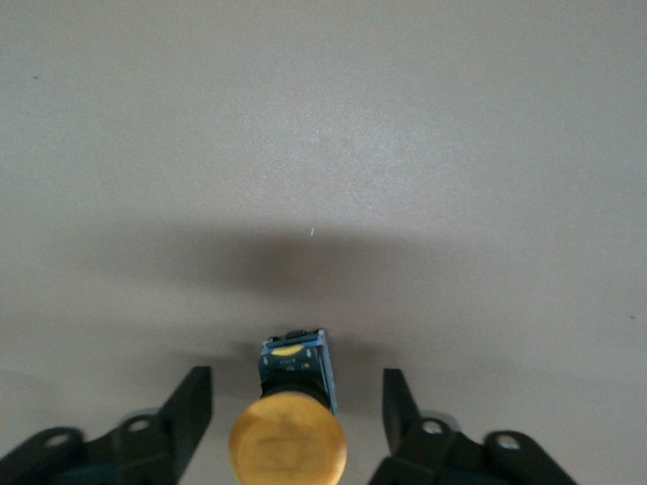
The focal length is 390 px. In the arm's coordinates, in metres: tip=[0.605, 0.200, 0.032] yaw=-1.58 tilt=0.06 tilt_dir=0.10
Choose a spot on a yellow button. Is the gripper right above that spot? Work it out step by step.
Yellow button: pixel (288, 443)
Going straight down, the gripper lands at: (300, 386)
Gap right in the image ≈ -0.001 m
Gap up in the image ≈ 0.001 m
Image right, in the arm's axes = (cos(yaw), sin(yaw)) = (cos(-1.58), sin(-1.58)) = (-0.009, -1.000)
Image up, in the arm's axes = (-sin(yaw), cos(yaw)) = (1.000, -0.009)
Move = gap right × image right + gap up × image up = -0.001 × (-0.009, -1.000) + 0.001 × (1.000, -0.009) = (0.001, 0.001) m
Goal = tip + move = (0.605, 0.200) + (0.001, 0.001) = (0.606, 0.201) m
Length of the move = √(0.001² + 0.001²) = 0.001 m
Lined up (within 0.02 m)? 0.001 < 0.02, so yes
